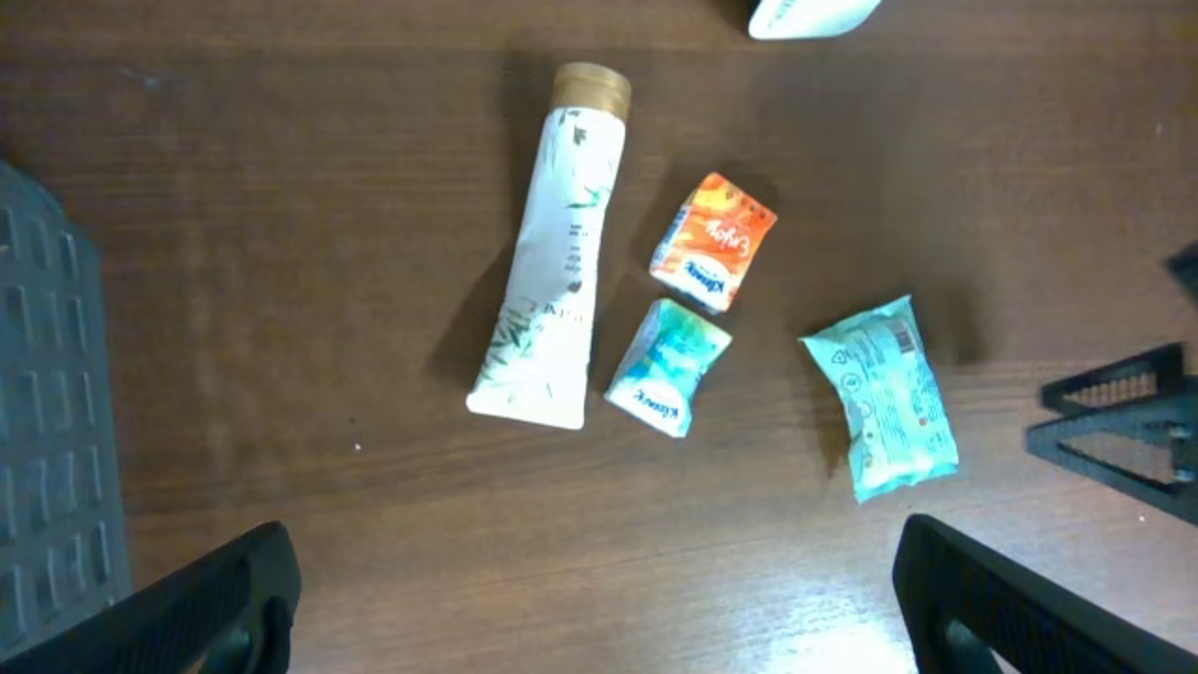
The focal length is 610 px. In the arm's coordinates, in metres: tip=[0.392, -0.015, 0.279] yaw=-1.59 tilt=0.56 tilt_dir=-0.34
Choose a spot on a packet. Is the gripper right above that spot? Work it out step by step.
Packet: pixel (867, 352)
Going straight down, the gripper lands at: (507, 426)
Offset right in the picture ≈ 0.231 m
Offset up in the picture ≈ 0.048 m
Picture right, in the arm's axes = (cos(yaw), sin(yaw)) = (cos(-1.59), sin(-1.59)) = (-0.019, -1.000)
Picture up, in the arm's axes = (-sin(yaw), cos(yaw)) = (1.000, -0.019)
Move = offset right * picture right + offset up * picture up = 0.231 * (-0.019, -1.000) + 0.048 * (1.000, -0.019) = (0.044, -0.232) m
Goal = tip + move = (0.392, -0.015) + (0.044, -0.232) = (0.436, -0.247) m
Length of the move = sqrt(0.044^2 + (-0.232)^2) = 0.236 m
Lined up (within 0.02 m)? 0.236 >= 0.02, so no
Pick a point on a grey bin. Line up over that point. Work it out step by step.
Grey bin: pixel (64, 558)
Going straight down, the gripper lands at: (507, 426)
Offset right in the picture ≈ -0.194 m
Offset up in the picture ≈ -0.053 m
Picture right, in the arm's axes = (cos(yaw), sin(yaw)) = (cos(-1.59), sin(-1.59)) = (-0.019, -1.000)
Picture up, in the arm's axes = (-sin(yaw), cos(yaw)) = (1.000, -0.019)
Move = offset right * picture right + offset up * picture up = -0.194 * (-0.019, -1.000) + (-0.053) * (1.000, -0.019) = (-0.049, 0.195) m
Goal = tip + move = (0.392, -0.015) + (-0.049, 0.195) = (0.343, 0.180) m
Length of the move = sqrt((-0.049)^2 + 0.195^2) = 0.201 m
Lined up before the move (within 0.02 m)? 0.201 >= 0.02, so no
